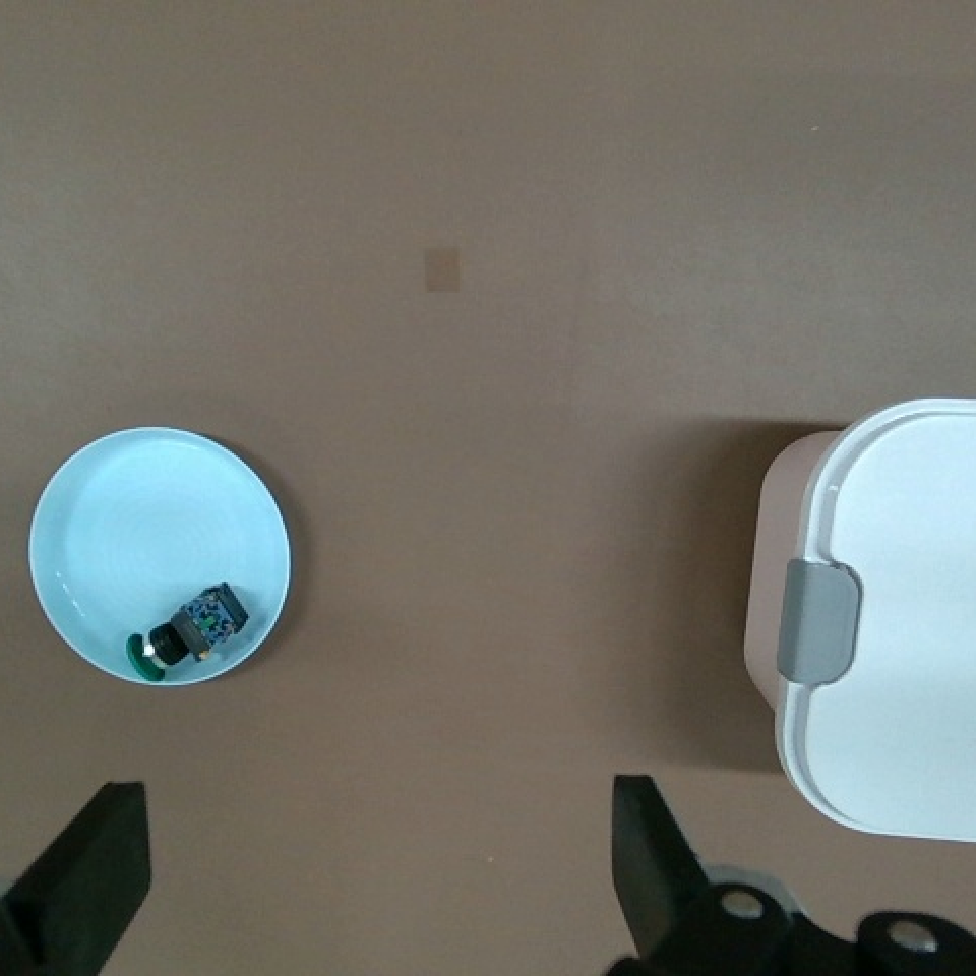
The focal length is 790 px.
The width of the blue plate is 18.8 centimeters.
